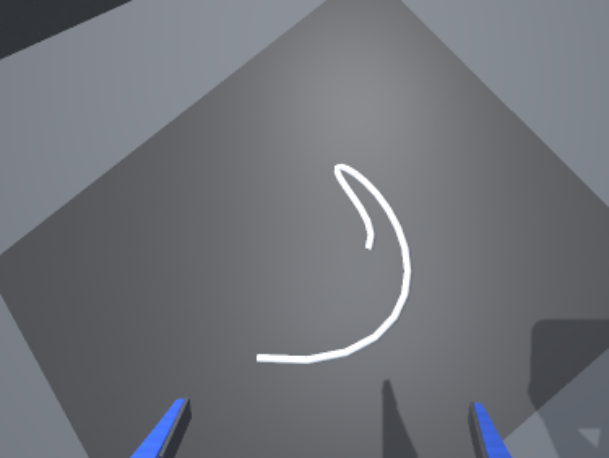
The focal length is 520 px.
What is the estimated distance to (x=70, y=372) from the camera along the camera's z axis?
44.9cm

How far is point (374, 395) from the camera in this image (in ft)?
1.265

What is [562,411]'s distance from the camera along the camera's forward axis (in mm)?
352

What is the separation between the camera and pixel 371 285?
400 mm

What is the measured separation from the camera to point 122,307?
0.448 m

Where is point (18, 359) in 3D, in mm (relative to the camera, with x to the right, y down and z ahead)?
(-227, 103, 464)

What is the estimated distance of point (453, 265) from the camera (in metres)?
0.386

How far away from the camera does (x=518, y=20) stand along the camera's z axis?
0.406m

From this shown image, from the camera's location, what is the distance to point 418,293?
1.278ft

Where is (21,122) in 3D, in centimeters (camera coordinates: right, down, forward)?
(-25.5, -10.0, 50.8)

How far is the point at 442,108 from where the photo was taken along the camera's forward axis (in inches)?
16.10

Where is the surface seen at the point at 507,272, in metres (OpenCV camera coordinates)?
(0.153, 0.032, 0.375)
